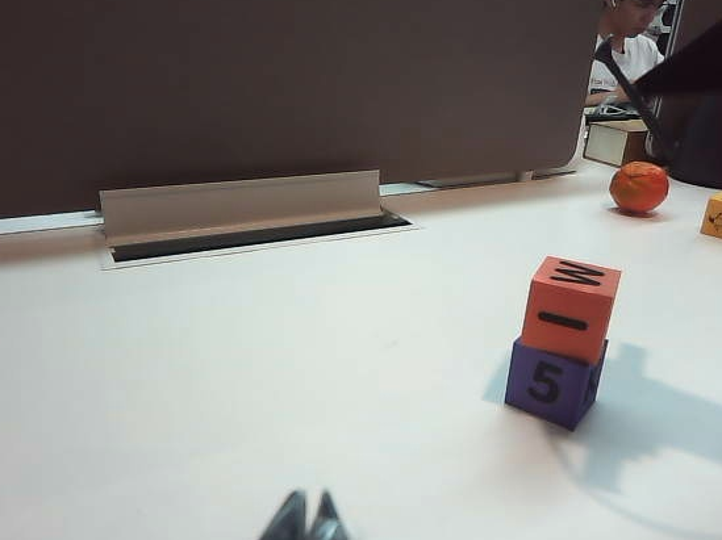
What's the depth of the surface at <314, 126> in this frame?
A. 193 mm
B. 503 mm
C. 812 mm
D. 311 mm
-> C
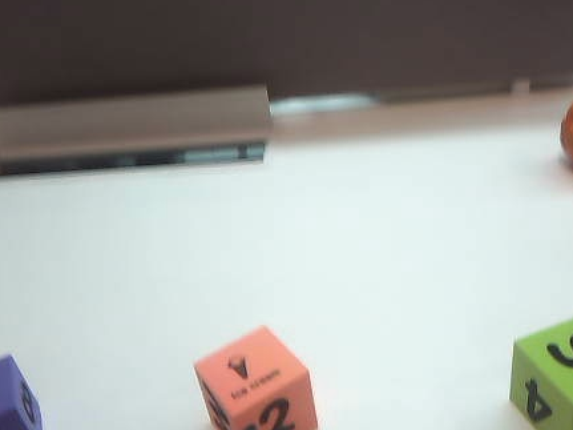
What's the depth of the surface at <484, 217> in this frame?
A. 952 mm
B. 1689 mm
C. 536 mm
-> C
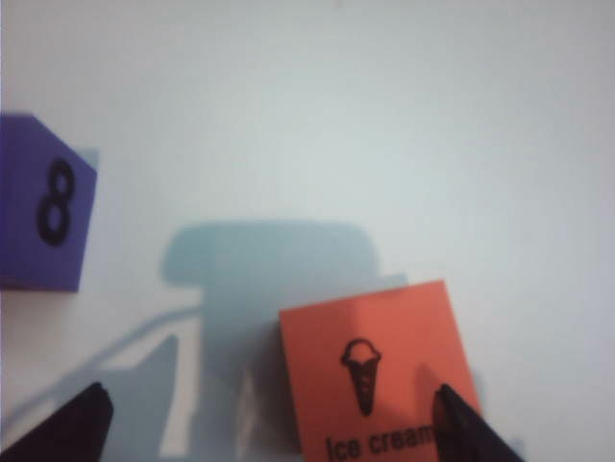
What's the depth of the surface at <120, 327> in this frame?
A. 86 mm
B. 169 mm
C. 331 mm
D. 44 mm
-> B
